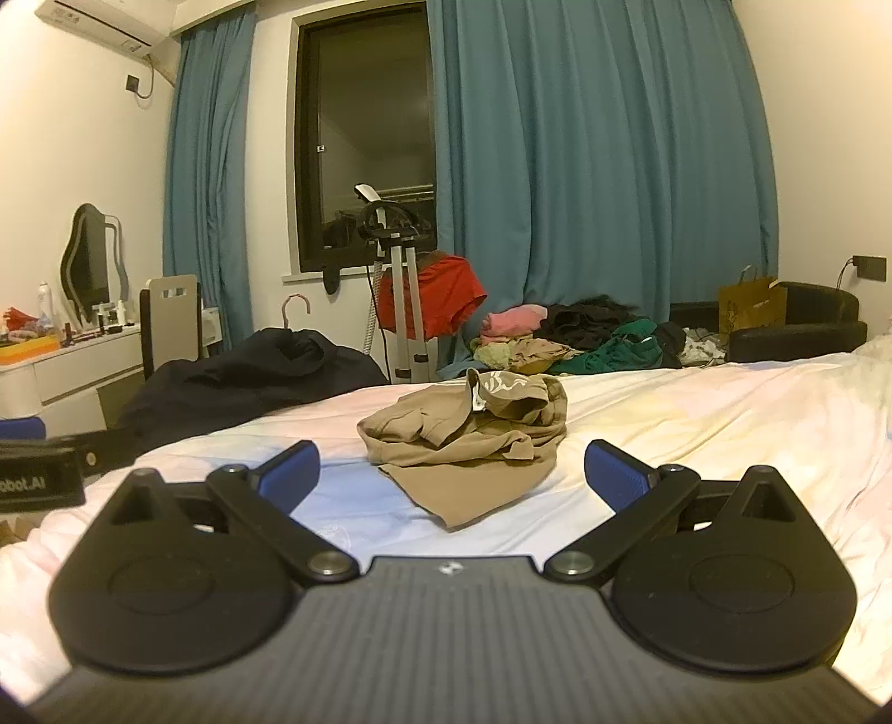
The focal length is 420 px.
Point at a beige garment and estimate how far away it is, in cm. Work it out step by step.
Pixel: (460, 461)
Edge pixels: (394, 480), (566, 396)
Size in pixels = √((566 - 394)² + (480 - 396)²) = 191 px
Actual size ≈ 22.3 cm
Distance = focal length × actual size / size in pixels = 420 × 22.3 / 191 = 49.0 cm
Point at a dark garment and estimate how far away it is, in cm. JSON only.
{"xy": [280, 368], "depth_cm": 66.7}
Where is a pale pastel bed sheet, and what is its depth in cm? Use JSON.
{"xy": [723, 413], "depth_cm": 53.3}
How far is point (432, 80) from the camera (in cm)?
156.8
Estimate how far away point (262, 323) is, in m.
1.948
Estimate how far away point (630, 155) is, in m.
1.517
